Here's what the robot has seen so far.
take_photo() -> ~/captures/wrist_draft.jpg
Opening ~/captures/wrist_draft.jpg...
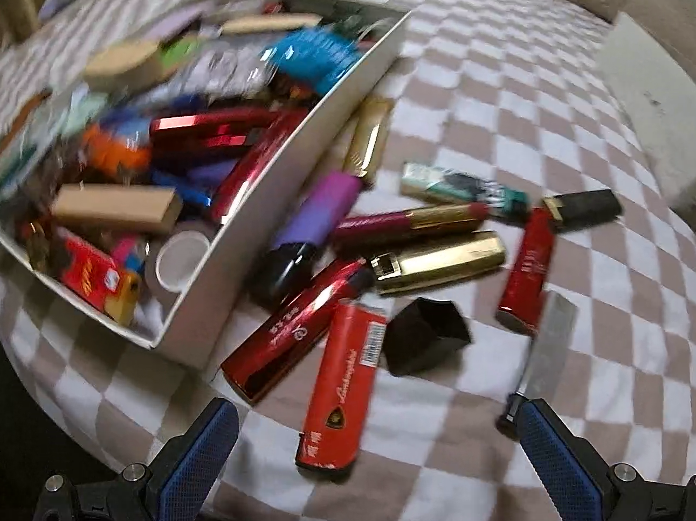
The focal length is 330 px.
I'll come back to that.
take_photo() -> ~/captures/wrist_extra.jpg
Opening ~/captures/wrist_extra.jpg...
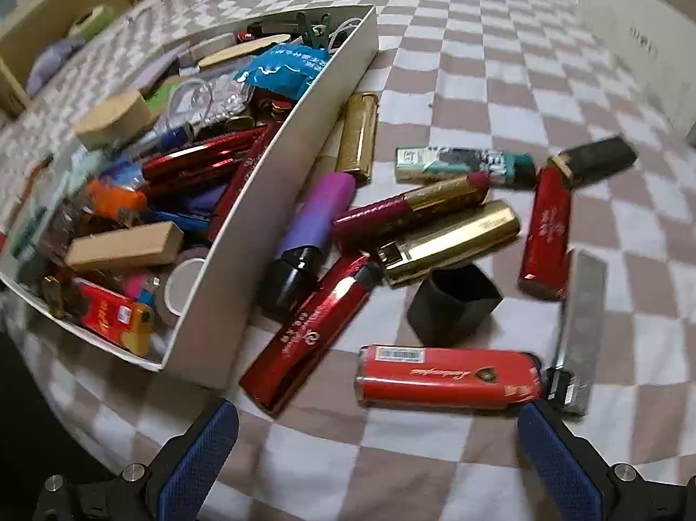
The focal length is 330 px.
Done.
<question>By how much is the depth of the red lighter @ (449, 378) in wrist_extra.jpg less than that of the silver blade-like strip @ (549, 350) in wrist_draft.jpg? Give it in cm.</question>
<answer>3.1 cm.</answer>
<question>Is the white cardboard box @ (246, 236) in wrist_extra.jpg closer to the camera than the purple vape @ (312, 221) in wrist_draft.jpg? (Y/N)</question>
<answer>Y.</answer>
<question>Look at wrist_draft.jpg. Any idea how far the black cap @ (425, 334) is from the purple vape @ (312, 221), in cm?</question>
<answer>Roughly 7.7 cm.</answer>
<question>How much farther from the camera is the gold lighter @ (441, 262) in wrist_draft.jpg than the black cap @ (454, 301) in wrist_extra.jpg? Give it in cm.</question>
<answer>4.6 cm.</answer>
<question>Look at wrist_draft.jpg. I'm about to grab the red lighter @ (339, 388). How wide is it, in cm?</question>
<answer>Roughly 2.3 cm.</answer>
